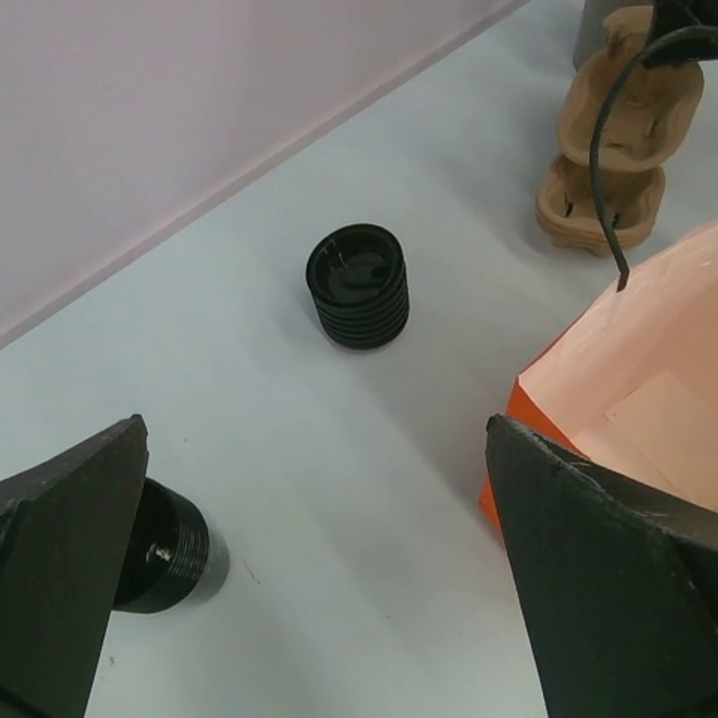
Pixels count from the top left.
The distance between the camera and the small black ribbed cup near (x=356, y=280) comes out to 21in.
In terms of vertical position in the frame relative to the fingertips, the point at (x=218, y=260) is further up.
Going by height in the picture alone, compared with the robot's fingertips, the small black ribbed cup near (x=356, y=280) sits higher.
